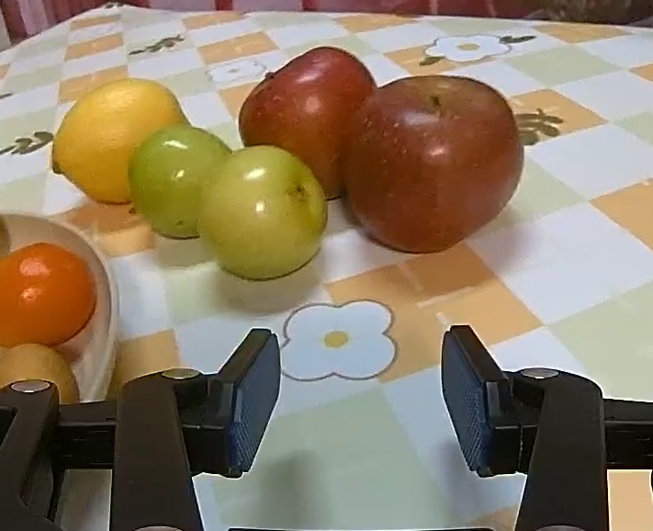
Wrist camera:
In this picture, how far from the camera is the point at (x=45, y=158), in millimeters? 377 millimeters
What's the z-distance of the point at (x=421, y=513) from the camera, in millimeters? 163 millimeters
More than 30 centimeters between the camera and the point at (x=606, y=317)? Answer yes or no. No
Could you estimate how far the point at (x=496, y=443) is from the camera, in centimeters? 9.8 centimeters
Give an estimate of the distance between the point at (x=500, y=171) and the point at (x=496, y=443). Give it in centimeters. 14.2 centimeters
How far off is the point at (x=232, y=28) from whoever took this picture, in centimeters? 54.0 centimeters
